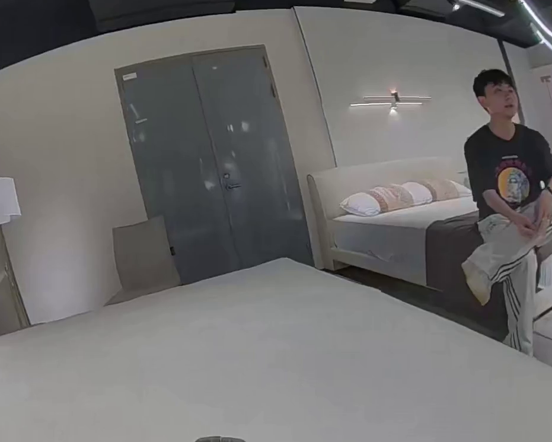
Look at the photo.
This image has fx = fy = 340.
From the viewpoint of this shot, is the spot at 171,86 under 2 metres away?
No
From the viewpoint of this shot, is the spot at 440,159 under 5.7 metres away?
Yes
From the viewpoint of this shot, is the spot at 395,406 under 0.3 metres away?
No
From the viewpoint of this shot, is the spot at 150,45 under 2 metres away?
No
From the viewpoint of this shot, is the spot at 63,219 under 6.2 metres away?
Yes
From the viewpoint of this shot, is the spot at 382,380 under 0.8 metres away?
Yes
